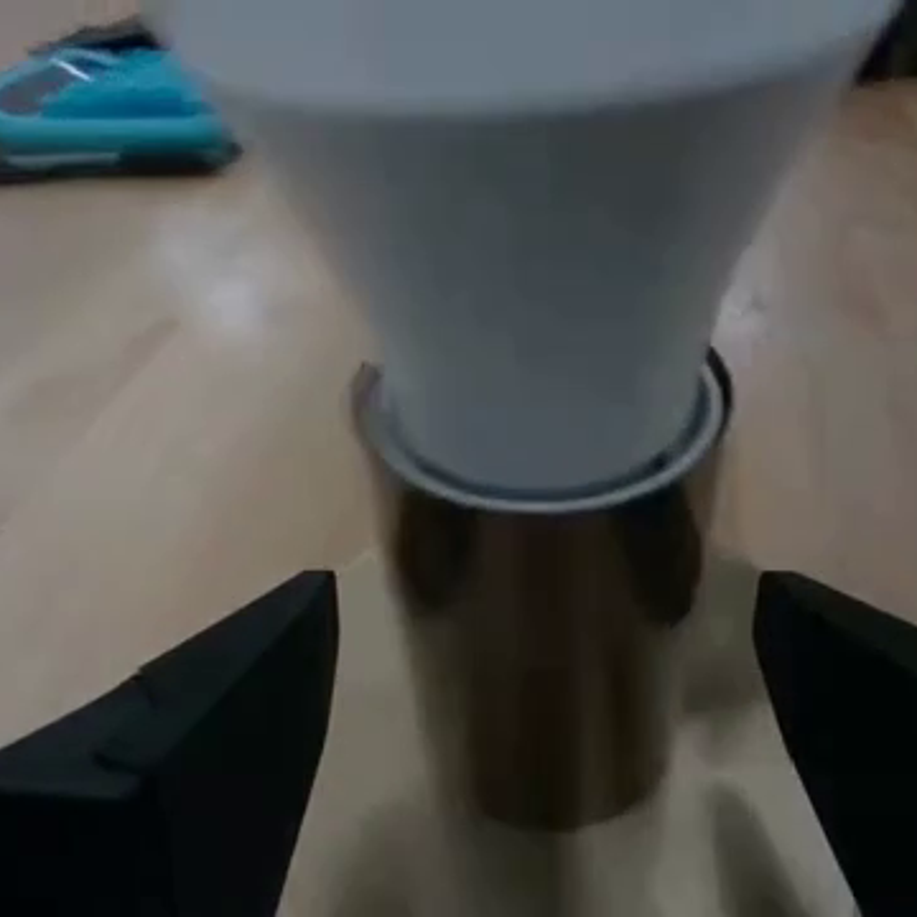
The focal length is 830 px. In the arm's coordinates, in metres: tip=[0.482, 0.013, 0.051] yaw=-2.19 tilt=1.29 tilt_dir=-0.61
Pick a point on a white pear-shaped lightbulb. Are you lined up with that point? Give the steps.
White pear-shaped lightbulb: at (526, 151)
Spot straight below the gripper: (550, 782)
Gap right in the image ~ -0.002 m
Gap up in the image ~ -0.019 m (measured parallel to the ground, though from here the point appears above the landing spot)
Image right, in the arm's axes = (cos(yaw), sin(yaw)) = (cos(-2.19), sin(-2.19)) = (-0.580, -0.814)
Image up, in the arm's axes = (-sin(yaw), cos(yaw)) = (0.814, -0.580)
Move = gap right * image right + gap up * image up = -0.002 * (-0.580, -0.814) + (-0.019) * (0.814, -0.580) = (-0.014, 0.013) m
New position = tip + move = (0.482, 0.013) + (-0.014, 0.013) = (0.468, 0.026) m
Length of the move = sqrt((-0.014)**2 + 0.013**2) = 0.019 m
Lined up (within 0.02 m)? 0.019 < 0.02, so yes
